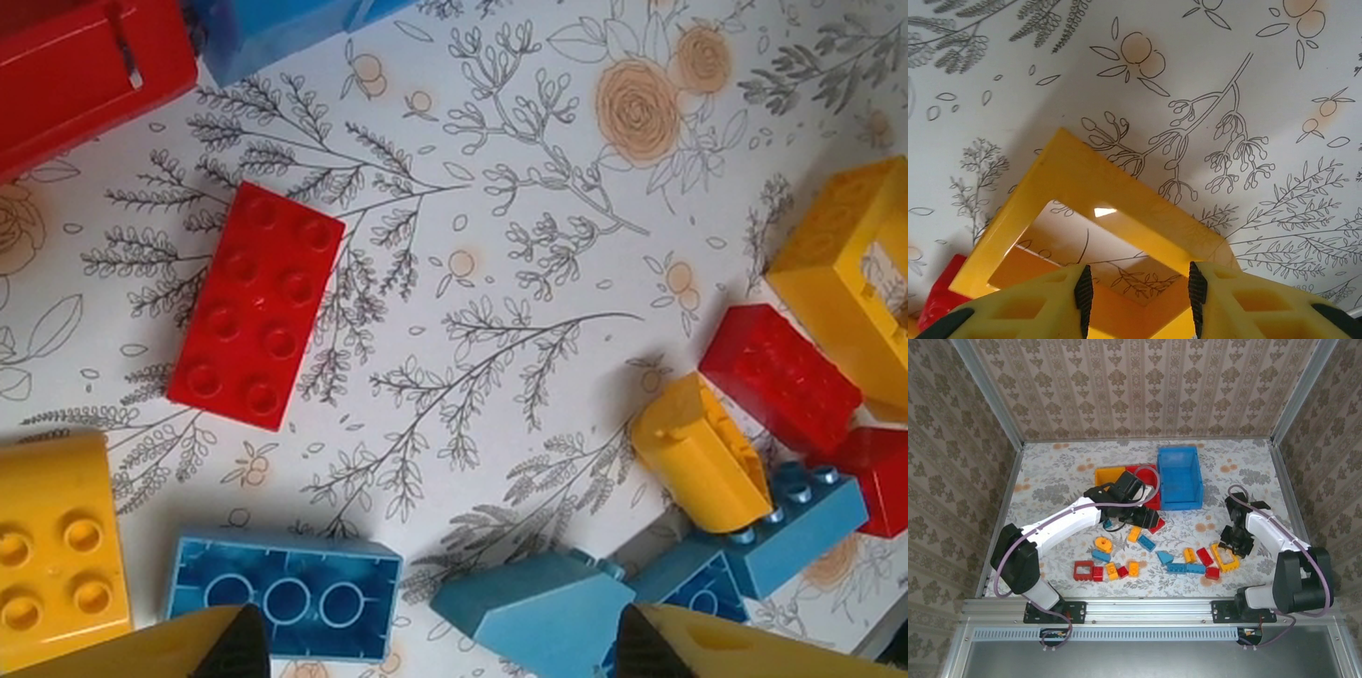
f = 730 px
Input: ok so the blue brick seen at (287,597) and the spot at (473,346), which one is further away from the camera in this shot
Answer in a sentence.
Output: Between the blue brick seen at (287,597) and the spot at (473,346), the greater distance from the camera belongs to the spot at (473,346).
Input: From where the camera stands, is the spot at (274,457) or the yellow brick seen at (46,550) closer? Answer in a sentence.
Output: From the camera's viewpoint, the closer of the spot at (274,457) and the yellow brick seen at (46,550) is the yellow brick seen at (46,550).
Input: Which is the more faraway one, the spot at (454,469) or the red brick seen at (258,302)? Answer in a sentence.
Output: Of the spot at (454,469) and the red brick seen at (258,302), the more distant from the viewpoint is the spot at (454,469).
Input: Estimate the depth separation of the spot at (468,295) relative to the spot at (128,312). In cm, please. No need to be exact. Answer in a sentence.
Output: The depth of the spot at (468,295) exceeds that of the spot at (128,312) by 5 cm.
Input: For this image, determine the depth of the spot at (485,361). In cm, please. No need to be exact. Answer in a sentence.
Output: Measured from the camera, the spot at (485,361) is 25 cm away.
